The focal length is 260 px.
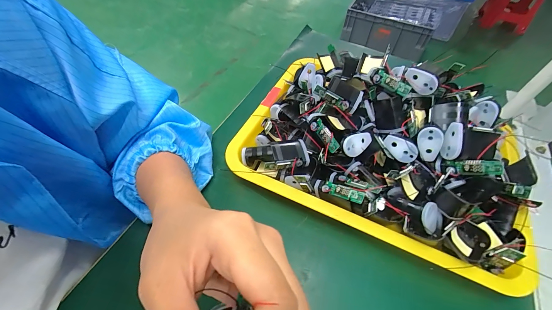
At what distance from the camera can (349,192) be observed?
10.10 inches

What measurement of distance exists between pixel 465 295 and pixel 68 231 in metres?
0.36

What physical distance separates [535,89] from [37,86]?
57.8 centimetres

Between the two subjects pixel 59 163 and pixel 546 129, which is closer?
pixel 59 163

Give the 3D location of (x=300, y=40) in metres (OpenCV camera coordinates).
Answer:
(0.051, -0.234, 0.526)

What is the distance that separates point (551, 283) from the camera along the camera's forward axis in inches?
10.08

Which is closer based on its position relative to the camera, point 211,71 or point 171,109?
point 171,109

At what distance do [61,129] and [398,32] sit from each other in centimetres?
206.8

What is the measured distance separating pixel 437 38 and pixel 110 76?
214.6cm

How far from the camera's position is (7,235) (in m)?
0.19

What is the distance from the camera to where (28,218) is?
0.18 m

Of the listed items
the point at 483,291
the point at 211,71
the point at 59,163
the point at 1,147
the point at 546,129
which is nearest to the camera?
the point at 1,147

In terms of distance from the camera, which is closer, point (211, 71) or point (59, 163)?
point (59, 163)

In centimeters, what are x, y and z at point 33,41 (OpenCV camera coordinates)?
(-16.3, -7.6, 17.3)

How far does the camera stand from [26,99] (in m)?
0.18

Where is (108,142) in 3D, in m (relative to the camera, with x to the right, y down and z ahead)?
(-0.164, -0.012, 0.252)

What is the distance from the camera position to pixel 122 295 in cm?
22.9

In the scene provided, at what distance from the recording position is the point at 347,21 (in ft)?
6.18

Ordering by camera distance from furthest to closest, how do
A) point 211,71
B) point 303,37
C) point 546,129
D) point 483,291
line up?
point 211,71 > point 303,37 > point 546,129 > point 483,291

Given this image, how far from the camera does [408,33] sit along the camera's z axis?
1.78 m

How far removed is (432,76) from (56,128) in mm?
354

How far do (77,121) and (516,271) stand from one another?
407mm

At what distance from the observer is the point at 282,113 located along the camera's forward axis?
1.074ft
